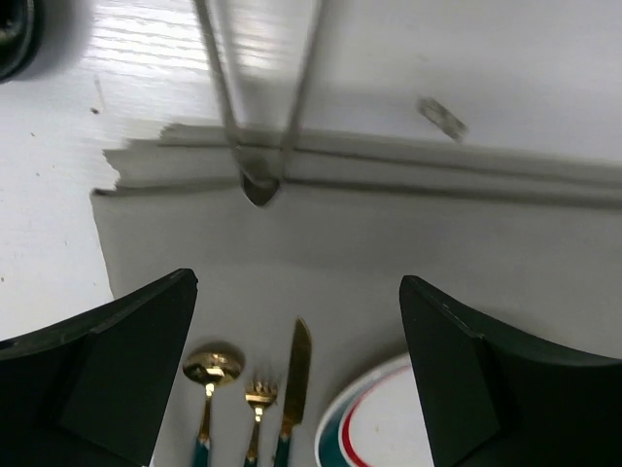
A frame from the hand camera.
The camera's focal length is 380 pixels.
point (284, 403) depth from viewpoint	288 mm
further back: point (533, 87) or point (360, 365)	Point (360, 365)
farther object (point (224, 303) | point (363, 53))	Point (224, 303)
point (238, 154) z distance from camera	194 mm
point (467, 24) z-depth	178 mm
